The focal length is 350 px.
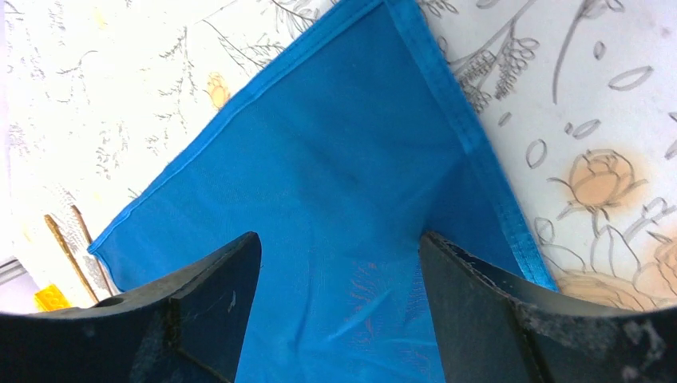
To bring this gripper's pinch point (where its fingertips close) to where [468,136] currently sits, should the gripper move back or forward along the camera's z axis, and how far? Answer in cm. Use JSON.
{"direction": "back", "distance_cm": 2.8}

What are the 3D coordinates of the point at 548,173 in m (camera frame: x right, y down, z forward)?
(0.068, -0.007, 0.113)

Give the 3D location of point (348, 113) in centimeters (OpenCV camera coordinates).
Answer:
(0.3, -3.4, 14.2)

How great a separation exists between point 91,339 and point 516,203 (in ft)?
0.405

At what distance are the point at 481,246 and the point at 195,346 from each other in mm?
106

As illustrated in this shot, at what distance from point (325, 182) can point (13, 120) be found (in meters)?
0.419

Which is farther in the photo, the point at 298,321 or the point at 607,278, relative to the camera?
the point at 298,321

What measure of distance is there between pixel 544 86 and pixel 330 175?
9.2 cm

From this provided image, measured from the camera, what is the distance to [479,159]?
0.123 metres

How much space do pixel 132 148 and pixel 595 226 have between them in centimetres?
28.7

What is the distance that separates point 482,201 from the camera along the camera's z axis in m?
0.128

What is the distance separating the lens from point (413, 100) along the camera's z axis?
0.413 ft

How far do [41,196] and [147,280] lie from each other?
8.89 inches

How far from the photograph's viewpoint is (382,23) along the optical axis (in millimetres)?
120

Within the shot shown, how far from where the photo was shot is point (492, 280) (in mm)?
88

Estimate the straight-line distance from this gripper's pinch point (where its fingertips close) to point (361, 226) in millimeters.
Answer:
20

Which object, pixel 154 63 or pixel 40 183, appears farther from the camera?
pixel 40 183

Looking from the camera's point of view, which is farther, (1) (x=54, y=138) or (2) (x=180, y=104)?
(1) (x=54, y=138)

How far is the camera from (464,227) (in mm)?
137

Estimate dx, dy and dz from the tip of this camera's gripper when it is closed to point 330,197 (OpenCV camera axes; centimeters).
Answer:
(-0.5, -1.7, 1.9)

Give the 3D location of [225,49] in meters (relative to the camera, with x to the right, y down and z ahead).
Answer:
(-0.056, -0.070, 0.166)

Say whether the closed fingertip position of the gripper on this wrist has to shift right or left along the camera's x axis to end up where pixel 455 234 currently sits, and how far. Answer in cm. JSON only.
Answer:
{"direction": "right", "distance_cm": 4.7}

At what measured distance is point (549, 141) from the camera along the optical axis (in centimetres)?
10.9

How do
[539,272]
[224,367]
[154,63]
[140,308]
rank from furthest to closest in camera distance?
[154,63]
[539,272]
[224,367]
[140,308]

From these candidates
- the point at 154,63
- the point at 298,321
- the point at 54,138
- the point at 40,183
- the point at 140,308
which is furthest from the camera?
the point at 40,183

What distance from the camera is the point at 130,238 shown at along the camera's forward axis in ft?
1.111

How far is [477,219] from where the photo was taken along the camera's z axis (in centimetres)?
13.3
